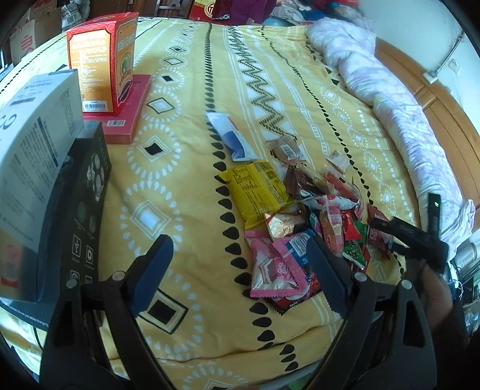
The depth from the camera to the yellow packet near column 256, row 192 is 22.4 cm.
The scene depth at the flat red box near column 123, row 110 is 21.8 cm.
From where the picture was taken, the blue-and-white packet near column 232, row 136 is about 25.9 cm away.
